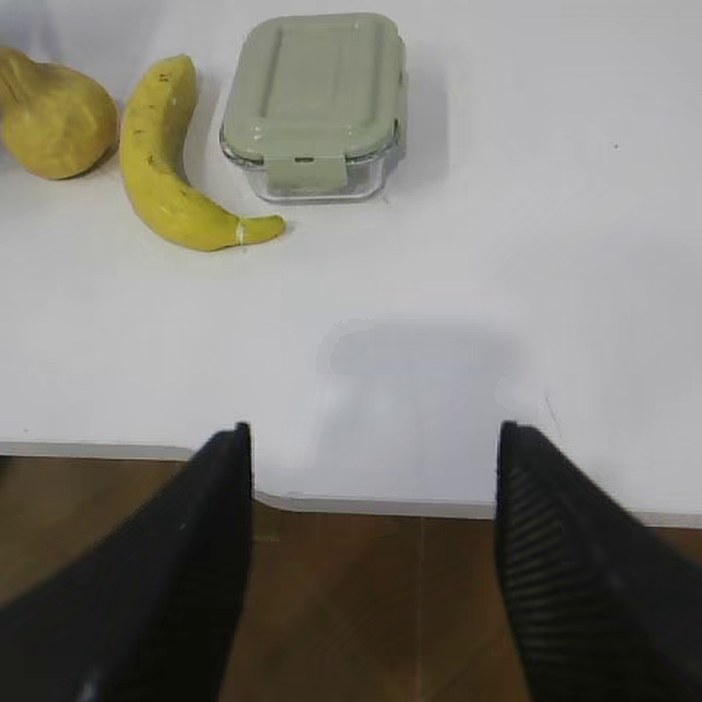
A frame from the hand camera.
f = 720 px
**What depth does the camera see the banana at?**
43.0 cm

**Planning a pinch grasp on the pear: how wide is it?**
6.7 cm

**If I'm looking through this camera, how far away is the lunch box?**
41.8 cm

